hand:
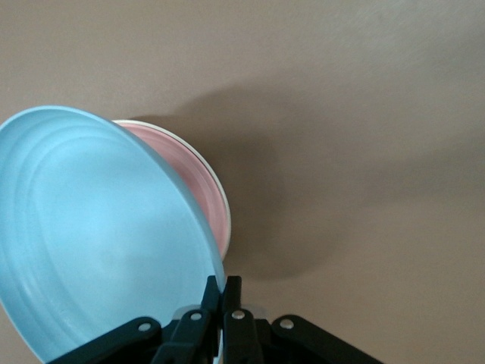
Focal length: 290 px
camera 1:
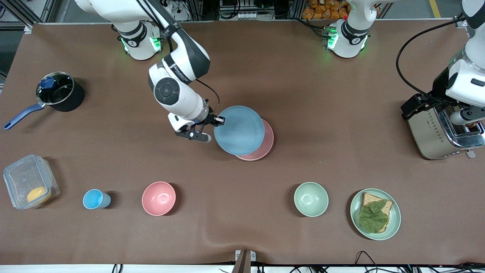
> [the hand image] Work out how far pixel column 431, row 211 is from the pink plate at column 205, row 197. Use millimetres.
about 210 mm
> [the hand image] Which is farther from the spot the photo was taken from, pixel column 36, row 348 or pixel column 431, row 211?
pixel column 431, row 211
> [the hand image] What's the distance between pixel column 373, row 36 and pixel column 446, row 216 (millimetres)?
about 174 mm
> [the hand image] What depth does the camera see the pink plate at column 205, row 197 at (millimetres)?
about 268 mm
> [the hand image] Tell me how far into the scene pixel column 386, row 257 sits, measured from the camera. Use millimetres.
about 292 mm
